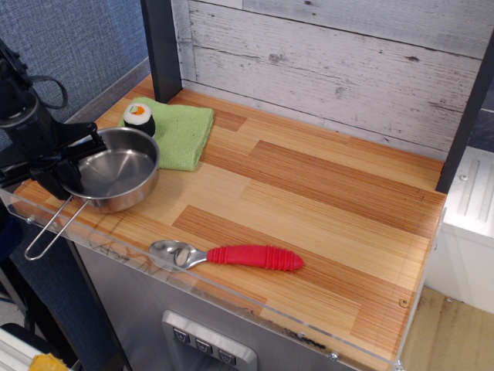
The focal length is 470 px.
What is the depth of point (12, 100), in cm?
36.8
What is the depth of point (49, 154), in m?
0.413
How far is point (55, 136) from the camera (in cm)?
42.2
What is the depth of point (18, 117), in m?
0.375
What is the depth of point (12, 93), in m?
0.363
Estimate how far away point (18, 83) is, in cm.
37.3
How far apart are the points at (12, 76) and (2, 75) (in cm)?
1.3
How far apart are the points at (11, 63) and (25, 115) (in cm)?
4.3
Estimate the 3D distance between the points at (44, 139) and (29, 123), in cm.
2.1
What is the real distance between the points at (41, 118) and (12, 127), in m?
0.030
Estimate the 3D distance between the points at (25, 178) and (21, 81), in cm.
10.0
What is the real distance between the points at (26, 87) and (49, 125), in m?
0.047
